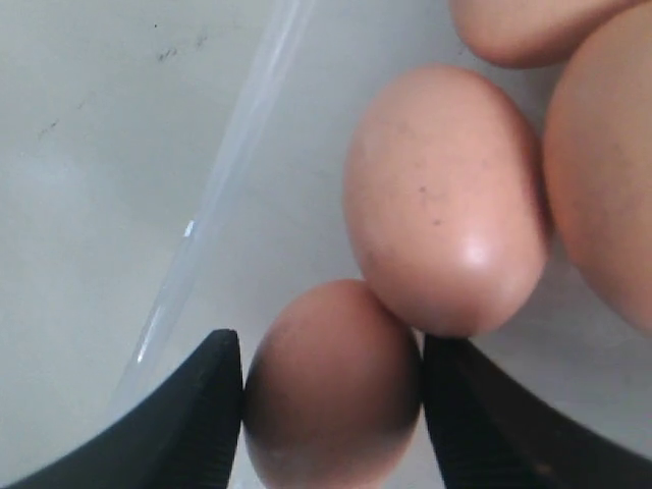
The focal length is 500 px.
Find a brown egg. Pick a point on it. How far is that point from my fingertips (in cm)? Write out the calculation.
Where the fingertips would meet: at (330, 365), depth ≈ 12.0 cm
Brown egg: at (331, 391), depth ≈ 9.8 cm
Ahead = object depth - fingertip depth = 9.8 - 12.0 = -2.2 cm
Right of the fingertips ≈ 0.0 cm
Down from the fingertips ≈ -0.1 cm
Total distance = sqrt(ahead^2 + right^2 + down^2) = sqrt((-2.2)^2 + 0.0^2 + (-0.1)^2) = 2.2 cm
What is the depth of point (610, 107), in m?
0.075
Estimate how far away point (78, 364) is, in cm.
26.4
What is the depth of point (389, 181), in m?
0.096
